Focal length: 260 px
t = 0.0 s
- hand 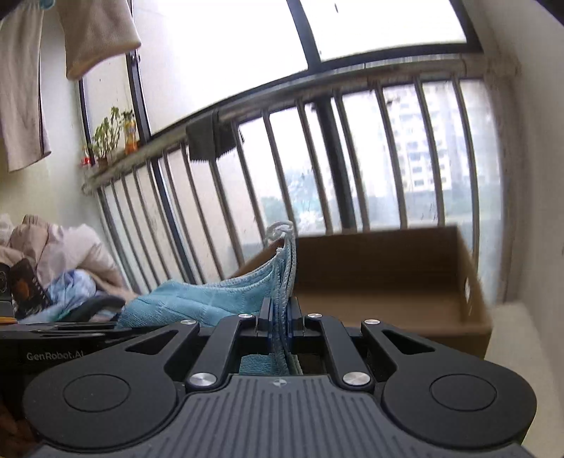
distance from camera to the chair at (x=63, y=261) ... 45.5 cm
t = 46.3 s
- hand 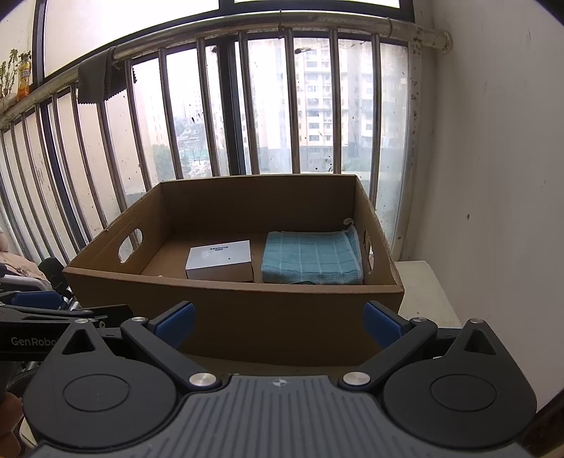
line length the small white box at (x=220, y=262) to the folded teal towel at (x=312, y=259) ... 13.8 cm
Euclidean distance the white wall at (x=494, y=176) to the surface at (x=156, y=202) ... 73.7 cm
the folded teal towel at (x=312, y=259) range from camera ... 40.2 cm
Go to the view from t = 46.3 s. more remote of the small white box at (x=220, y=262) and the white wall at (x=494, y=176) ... the white wall
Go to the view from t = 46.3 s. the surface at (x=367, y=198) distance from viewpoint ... 34.7 cm
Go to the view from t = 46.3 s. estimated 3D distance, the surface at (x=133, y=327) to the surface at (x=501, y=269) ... 65.6 cm
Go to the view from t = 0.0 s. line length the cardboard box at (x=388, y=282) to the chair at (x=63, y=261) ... 70.9 cm
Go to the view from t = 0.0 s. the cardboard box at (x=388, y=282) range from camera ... 47.5 cm
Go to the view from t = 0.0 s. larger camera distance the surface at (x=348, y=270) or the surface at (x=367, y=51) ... the surface at (x=367, y=51)
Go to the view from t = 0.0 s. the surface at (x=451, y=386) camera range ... 4.7 cm
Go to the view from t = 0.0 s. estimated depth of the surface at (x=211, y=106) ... 89.0 cm
